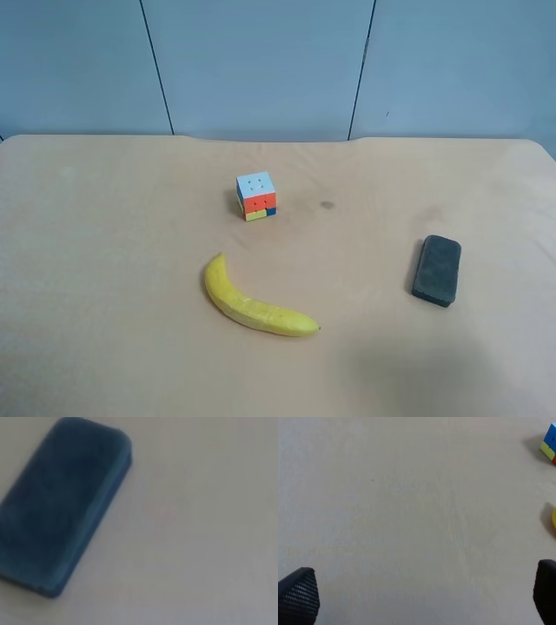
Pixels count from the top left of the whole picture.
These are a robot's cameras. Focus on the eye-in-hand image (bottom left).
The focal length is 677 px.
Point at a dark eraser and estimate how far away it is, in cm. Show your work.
Pixel: (52, 505)
Endpoints: (15, 480), (97, 526)
Size in the image = sqrt((97 - 15)**2 + (526 - 480)**2) = 94 px
Real size ~ 5.9 cm
Depth = focal length * real size / size in the image = 677 * 5.9 / 94 = 42.5 cm
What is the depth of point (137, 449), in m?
0.44
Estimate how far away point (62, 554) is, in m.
0.39
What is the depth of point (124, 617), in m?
0.38
